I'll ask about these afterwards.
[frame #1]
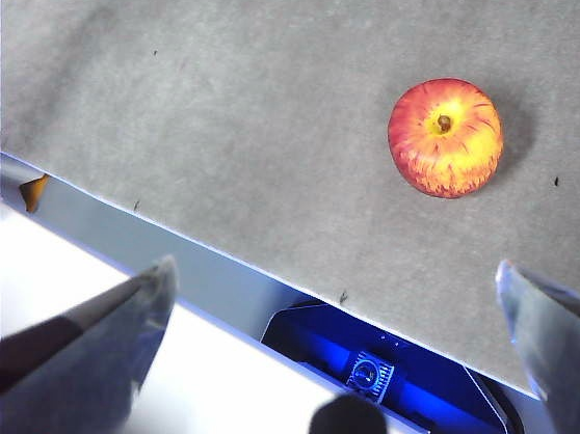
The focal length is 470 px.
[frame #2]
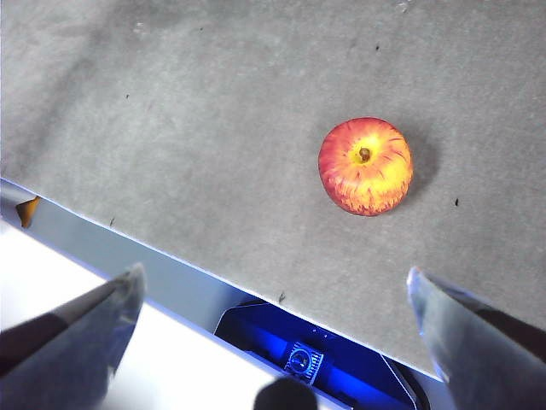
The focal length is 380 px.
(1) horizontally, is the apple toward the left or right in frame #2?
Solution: right
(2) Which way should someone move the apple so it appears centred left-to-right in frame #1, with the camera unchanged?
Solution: left
